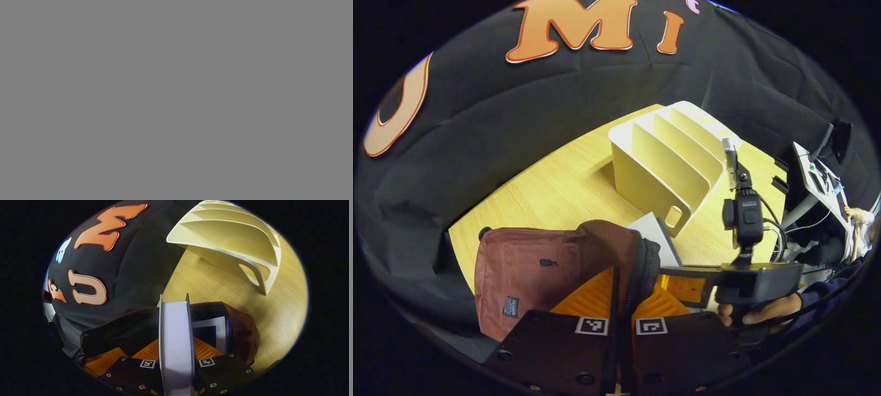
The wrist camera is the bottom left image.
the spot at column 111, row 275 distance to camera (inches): 14.4
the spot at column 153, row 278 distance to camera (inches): 19.4
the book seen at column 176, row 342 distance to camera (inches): 3.8
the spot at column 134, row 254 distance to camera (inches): 13.9
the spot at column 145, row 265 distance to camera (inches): 16.4
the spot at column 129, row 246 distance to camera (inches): 12.3
